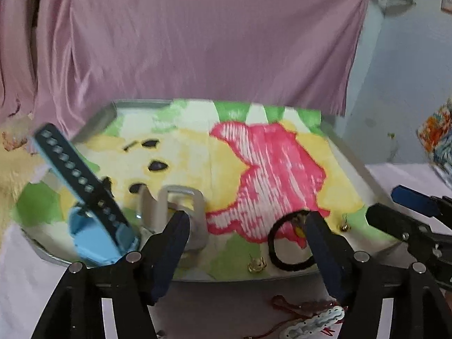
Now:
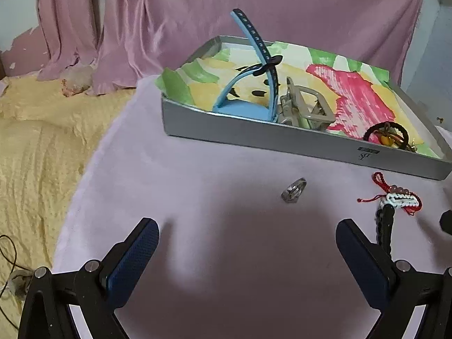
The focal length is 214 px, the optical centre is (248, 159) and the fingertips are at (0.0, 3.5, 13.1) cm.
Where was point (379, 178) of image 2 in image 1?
[280, 301]
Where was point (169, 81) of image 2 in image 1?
[30, 201]
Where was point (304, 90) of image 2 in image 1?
[175, 190]
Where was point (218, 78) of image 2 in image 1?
[99, 168]
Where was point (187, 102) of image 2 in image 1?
[54, 219]
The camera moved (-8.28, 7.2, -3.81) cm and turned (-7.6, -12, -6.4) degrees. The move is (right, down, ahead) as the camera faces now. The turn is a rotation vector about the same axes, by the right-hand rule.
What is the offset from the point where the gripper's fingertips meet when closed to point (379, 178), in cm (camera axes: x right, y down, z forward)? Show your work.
Match in image 1: (280, 301)
Lens distortion: too large to triangulate
Estimated depth: about 17.9 cm
Right of the camera: about 12.7 cm
Down from the camera: about 1.8 cm
From the fingertips = (right, down, depth) - fingertips = (12.7, 1.8, 17.9) - (0.0, 3.5, 13.1) = (12.7, -1.7, 4.8) cm
If I closed now, would that point be between the fingertips? no
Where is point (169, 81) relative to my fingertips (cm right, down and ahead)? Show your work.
Match in image 1: (30, 201)
Lens distortion: too large to triangulate
Estimated depth: about 17.4 cm
Right of the camera: about -7.0 cm
Down from the camera: about -7.0 cm
From the fingertips = (right, down, depth) - fingertips = (-7.0, -7.0, 17.4) - (0.0, 3.5, 13.1) = (-7.0, -10.5, 4.3) cm
If I closed now, would that point be between the fingertips? no
